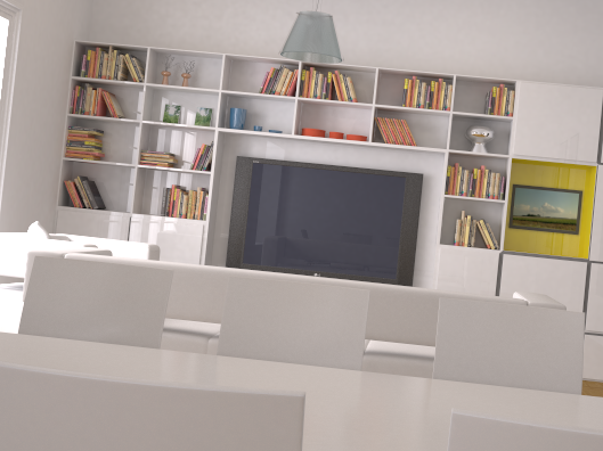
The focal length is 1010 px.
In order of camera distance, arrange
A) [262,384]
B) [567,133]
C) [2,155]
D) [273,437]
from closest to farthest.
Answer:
[273,437] → [262,384] → [2,155] → [567,133]

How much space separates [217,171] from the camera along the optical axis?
8.93 meters

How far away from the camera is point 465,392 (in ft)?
8.86

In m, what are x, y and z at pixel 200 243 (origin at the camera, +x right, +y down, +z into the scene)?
(-0.87, 0.15, 8.81)

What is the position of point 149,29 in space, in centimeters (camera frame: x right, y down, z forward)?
(-138, -179, 926)

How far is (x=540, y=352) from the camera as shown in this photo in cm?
323

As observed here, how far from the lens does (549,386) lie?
3195 mm

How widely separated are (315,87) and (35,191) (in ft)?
8.19

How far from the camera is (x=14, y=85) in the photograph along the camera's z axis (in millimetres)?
7738

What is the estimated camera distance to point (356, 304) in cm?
332

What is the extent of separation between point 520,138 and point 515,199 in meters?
0.59

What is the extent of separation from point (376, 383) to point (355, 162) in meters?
6.31

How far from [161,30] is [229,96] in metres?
0.91

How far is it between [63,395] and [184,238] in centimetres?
755

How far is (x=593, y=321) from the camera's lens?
8.39 m

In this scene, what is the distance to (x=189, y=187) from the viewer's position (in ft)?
29.9

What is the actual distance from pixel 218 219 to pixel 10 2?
263 centimetres

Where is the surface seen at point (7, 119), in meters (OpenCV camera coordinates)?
(-2.20, -0.80, 7.73)

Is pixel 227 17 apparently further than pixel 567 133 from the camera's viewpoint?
Yes

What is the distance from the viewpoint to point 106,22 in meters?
9.31

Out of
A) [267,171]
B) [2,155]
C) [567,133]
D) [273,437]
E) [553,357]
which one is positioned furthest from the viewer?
[267,171]

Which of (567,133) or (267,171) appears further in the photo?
(267,171)
